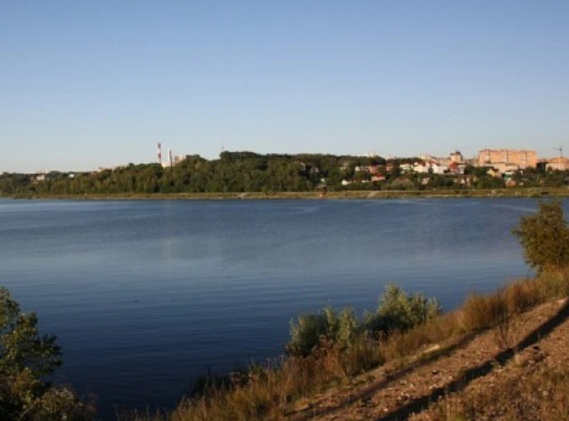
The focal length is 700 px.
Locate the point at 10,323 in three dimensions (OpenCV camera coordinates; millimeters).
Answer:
(-4135, 1712, 10556)

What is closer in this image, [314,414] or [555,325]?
[314,414]

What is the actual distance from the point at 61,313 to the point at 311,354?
12.2m

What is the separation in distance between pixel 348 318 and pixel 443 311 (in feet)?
20.6

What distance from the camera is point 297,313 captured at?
865 inches

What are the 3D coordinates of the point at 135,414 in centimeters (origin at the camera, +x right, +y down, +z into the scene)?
(-236, 324, 1106)

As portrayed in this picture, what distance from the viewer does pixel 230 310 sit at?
22.7 metres

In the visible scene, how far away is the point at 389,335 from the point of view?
14588mm

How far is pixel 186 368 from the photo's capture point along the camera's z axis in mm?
15618

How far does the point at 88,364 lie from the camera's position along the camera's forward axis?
53.2 feet

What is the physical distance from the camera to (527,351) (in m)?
10.4

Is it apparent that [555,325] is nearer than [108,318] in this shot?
Yes

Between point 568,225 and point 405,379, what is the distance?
16012 mm

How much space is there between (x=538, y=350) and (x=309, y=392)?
137 inches

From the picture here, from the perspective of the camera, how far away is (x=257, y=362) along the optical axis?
15643 mm

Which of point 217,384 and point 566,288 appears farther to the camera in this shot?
point 566,288

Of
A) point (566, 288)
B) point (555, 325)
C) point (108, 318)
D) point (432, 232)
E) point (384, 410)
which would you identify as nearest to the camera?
point (384, 410)

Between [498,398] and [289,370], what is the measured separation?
4256 millimetres

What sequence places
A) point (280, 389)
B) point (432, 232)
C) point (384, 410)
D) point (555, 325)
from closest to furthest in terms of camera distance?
point (384, 410) → point (280, 389) → point (555, 325) → point (432, 232)

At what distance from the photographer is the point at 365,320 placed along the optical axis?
16.8 meters

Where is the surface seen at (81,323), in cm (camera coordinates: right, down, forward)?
(-614, 341, 2111)

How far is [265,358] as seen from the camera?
16.1m

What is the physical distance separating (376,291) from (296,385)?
16241 millimetres
